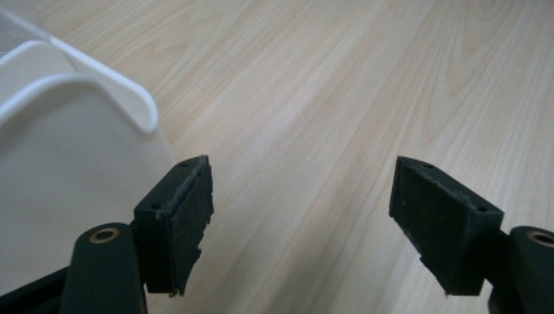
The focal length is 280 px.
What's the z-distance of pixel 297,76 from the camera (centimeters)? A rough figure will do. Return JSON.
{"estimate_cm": 18}
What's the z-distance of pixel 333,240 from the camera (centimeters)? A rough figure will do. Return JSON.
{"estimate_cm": 13}
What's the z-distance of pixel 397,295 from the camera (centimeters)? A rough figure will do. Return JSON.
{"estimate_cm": 12}
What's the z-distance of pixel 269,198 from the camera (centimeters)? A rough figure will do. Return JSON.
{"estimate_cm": 14}
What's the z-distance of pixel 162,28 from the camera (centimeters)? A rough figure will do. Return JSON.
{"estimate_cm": 21}
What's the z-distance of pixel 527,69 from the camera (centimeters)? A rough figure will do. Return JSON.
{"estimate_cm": 18}
